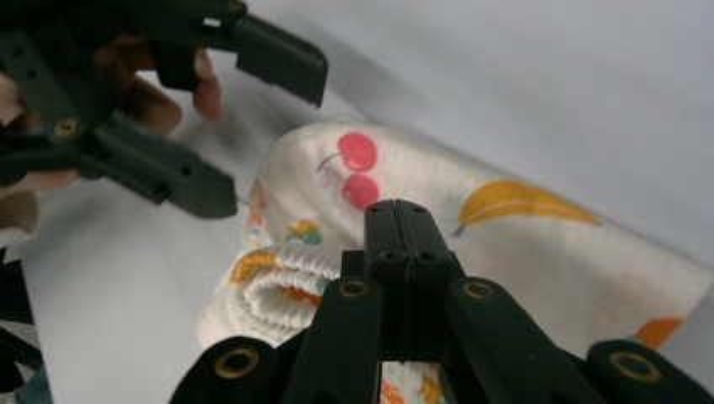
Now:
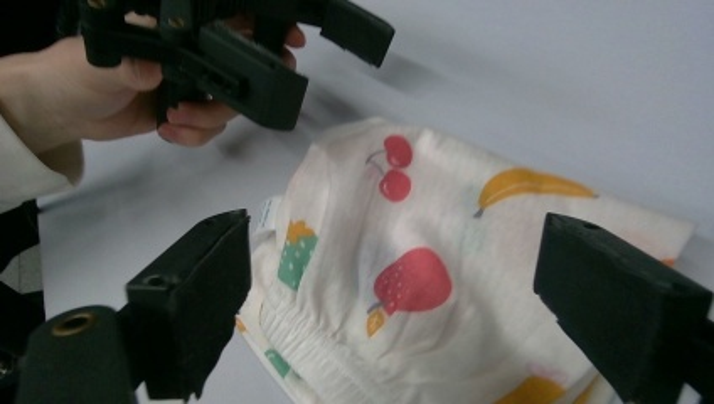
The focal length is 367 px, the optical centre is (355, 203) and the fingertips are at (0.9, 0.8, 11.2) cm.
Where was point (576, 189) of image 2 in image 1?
[575, 212]
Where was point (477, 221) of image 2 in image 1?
[456, 240]
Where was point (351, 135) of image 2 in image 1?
[300, 138]
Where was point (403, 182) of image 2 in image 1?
[369, 187]
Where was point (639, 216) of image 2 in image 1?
[648, 256]
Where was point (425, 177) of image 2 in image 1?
[395, 182]
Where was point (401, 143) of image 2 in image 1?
[361, 142]
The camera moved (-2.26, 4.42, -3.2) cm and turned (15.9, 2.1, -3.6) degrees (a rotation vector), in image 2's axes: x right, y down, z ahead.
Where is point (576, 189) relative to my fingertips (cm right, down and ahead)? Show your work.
Match in image 1: (575, 212)
Lens distortion: small
Corrected for the turn = (575, 212) rotated by (-15.9, -2.1, 3.6) degrees = (564, 330)
Parallax in y = 330 − 189 = 141 px
Pixels from centre = 330 − 203 = 127 px
Depth = (focal length × move down − pixels from centre × move ahead) ÷ parallax = (367 × 4.42 − 127 × (-3.2)) ÷ 141 = (1622.14 − (-406.4)) ÷ 141 = 2028.54 ÷ 141 = 14.4 cm
Right of the camera = (x − centre x) × depth ÷ focal length = (576 − 355) × 14.4 ÷ 367 = 8.7 cm
Down from the camera = (y − centre y) × depth ÷ focal length = (189 − 203) × 14.4 ÷ 367 = -0.5 cm
Offset = (right, down, depth) − fingertips = (8.7, -0.5, 14.4) − (0.9, 0.8, 11.2) = (7.8, -1.3, 3.2) cm
Would the fingertips close on that exact spot? no
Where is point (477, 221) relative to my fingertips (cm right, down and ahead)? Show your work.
Match in image 1: (456, 240)
Lens distortion: small
Corrected for the turn = (456, 240) rotated by (-15.9, -2.1, 3.6) degrees = (442, 354)
Parallax in y = 354 − 221 = 133 px
Pixels from centre = 354 − 203 = 151 px
Depth = (focal length × move down − pixels from centre × move ahead) ÷ parallax = (367 × 4.42 − 151 × (-3.2)) ÷ 133 = (1622.14 − (-483.2)) ÷ 133 = 2105.34 ÷ 133 = 15.8 cm
Right of the camera = (x − centre x) × depth ÷ focal length = (477 − 355) × 15.8 ÷ 367 = 5.3 cm
Down from the camera = (y − centre y) × depth ÷ focal length = (221 − 203) × 15.8 ÷ 367 = 0.8 cm
Offset = (right, down, depth) − fingertips = (5.3, 0.8, 15.8) − (0.9, 0.8, 11.2) = (4.4, 0.0, 4.6) cm
Would the fingertips close on that exact spot? no
